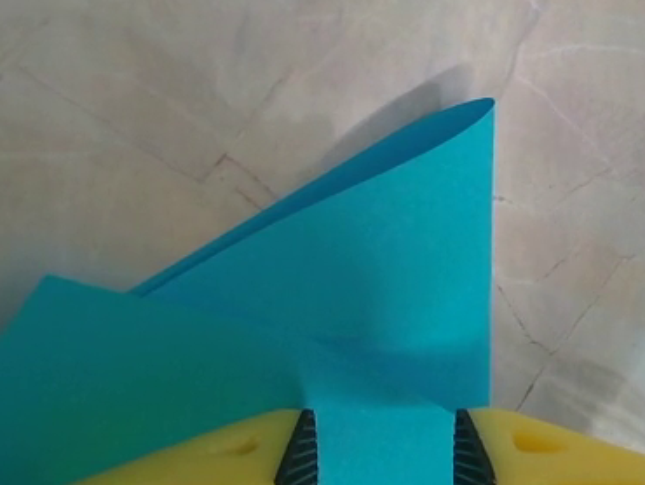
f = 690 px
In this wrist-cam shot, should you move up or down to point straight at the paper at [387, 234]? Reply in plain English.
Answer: Seen from the hand camera, aiming at the paper at [387, 234] calls for a shift up.
